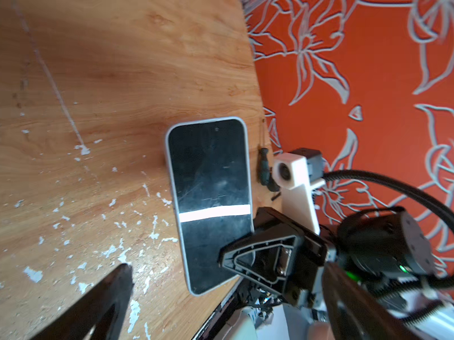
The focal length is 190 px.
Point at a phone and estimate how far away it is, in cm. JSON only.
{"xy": [207, 145], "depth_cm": 15.9}
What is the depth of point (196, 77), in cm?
43.3
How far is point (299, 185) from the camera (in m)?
0.20
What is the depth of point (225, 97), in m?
0.50
